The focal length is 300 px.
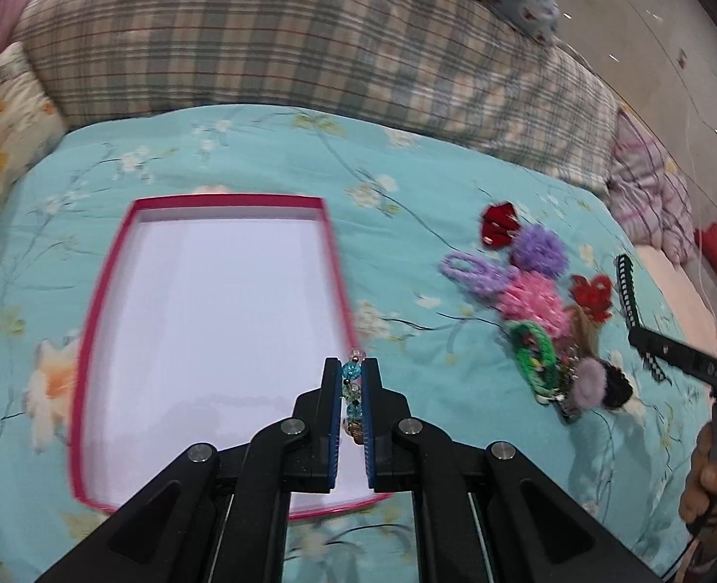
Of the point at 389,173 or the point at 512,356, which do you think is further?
the point at 389,173

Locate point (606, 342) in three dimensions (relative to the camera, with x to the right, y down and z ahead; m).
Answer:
(0.327, 0.067, 0.295)

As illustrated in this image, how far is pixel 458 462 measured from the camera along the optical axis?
6.6 cm

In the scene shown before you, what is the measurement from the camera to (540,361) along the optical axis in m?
0.260

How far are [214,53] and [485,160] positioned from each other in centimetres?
49.6

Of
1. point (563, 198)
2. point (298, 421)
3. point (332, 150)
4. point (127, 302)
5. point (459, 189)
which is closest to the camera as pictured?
point (298, 421)

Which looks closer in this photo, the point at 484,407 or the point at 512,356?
the point at 484,407

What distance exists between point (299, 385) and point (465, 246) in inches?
10.58

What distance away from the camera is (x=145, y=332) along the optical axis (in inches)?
8.02

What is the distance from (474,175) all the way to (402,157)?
12.8cm

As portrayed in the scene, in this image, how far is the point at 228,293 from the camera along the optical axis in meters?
0.249

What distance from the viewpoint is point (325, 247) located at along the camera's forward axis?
0.982 feet

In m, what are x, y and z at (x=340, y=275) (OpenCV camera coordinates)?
(-0.016, -0.014, 0.260)

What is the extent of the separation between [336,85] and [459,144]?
259mm

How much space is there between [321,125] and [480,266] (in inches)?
11.53

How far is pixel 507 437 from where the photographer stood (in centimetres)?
21.8

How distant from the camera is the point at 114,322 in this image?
0.647 feet

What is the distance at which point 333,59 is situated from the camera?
1.162 feet

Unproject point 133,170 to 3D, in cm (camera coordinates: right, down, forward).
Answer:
(-29.0, -15.7, 28.9)

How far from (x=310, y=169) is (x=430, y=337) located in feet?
0.822

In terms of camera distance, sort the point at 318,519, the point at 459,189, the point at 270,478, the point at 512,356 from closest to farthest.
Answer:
the point at 270,478
the point at 318,519
the point at 512,356
the point at 459,189

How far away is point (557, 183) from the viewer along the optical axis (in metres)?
0.539

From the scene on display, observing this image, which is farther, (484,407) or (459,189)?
(459,189)
